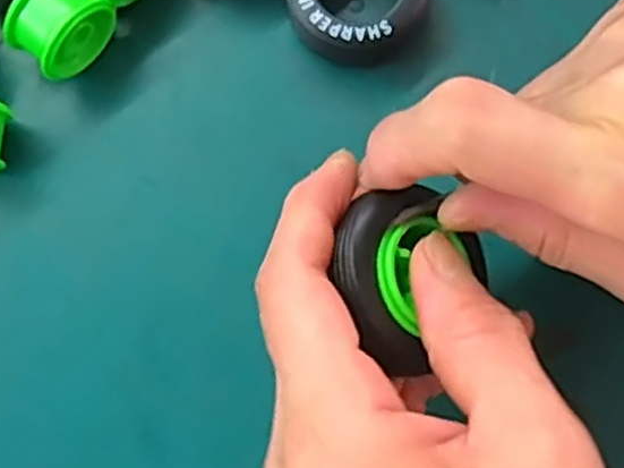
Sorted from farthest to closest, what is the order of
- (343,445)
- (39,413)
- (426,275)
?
(39,413) > (426,275) > (343,445)

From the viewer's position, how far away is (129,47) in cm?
30.1

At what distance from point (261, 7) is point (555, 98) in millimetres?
132

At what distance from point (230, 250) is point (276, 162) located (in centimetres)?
3.5

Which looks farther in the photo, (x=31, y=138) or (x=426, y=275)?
(x=31, y=138)

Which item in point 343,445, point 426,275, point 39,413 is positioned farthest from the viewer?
point 39,413

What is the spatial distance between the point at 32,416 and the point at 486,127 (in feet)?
0.62

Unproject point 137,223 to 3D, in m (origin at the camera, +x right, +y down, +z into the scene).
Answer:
(-0.061, -0.004, 0.293)

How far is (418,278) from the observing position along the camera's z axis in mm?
214

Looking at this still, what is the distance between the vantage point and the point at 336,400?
18.2cm

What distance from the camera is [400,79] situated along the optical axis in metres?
0.30

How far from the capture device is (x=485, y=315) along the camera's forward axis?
0.20m

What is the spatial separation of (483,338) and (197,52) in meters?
0.16

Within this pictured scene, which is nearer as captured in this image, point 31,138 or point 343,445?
point 343,445

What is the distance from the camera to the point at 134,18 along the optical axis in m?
0.30

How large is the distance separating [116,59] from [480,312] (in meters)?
0.17

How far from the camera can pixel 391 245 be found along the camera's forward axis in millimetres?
218

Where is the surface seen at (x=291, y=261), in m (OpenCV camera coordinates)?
(-0.005, 0.006, 0.203)

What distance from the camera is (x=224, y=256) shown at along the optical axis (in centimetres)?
29.1

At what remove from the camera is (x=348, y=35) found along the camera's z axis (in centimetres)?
27.7

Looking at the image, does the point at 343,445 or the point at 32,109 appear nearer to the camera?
the point at 343,445

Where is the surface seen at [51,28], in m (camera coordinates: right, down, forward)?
(-0.088, -0.069, 0.275)
